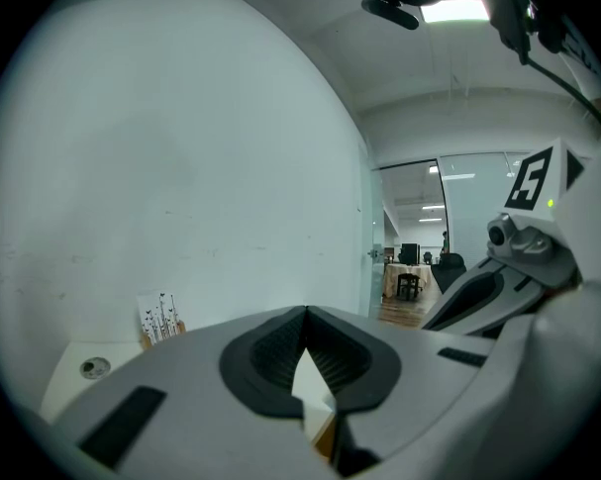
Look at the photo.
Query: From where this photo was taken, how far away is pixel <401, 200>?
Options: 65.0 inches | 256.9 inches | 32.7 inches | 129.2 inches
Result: 129.2 inches
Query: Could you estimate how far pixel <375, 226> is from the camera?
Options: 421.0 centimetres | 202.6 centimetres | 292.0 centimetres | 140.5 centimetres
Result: 140.5 centimetres
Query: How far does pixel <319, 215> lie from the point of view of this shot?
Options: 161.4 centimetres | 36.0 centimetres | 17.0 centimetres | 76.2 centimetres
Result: 76.2 centimetres
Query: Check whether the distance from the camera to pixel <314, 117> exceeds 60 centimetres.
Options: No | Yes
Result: Yes
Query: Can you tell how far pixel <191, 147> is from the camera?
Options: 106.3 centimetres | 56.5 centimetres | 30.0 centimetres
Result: 30.0 centimetres
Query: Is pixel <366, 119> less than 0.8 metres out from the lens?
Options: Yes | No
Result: No
